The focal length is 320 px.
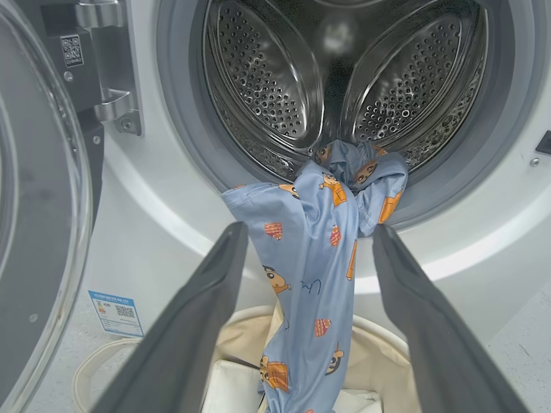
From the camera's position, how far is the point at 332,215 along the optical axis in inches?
14.05

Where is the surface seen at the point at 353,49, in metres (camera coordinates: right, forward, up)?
(0.147, 0.569, 0.295)

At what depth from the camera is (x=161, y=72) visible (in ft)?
0.958

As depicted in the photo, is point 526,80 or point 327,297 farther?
point 327,297

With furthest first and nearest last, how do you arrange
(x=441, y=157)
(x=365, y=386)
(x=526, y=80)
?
(x=365, y=386) > (x=441, y=157) > (x=526, y=80)

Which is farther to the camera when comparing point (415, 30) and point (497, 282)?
point (415, 30)

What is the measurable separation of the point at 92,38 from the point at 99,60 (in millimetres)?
21

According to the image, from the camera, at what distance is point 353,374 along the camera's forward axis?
1.536 ft

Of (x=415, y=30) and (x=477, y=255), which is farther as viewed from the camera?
(x=415, y=30)

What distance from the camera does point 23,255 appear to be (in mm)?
225

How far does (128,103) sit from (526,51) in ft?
1.135

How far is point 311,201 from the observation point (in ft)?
1.168

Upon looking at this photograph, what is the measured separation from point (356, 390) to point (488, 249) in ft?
0.985

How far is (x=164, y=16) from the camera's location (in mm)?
263

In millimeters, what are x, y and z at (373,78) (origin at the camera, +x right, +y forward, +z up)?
(190, 587, 249)

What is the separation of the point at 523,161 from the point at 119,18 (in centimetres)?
38.6

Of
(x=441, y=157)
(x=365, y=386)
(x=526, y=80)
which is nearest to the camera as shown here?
(x=526, y=80)

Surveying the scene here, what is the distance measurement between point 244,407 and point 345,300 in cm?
20.7

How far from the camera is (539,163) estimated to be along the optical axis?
0.904 ft

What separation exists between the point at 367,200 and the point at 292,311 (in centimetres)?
15.2

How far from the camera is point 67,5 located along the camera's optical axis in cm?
21.9

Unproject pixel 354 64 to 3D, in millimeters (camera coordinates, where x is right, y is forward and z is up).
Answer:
(153, 582, 274)

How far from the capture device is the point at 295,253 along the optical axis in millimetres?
350
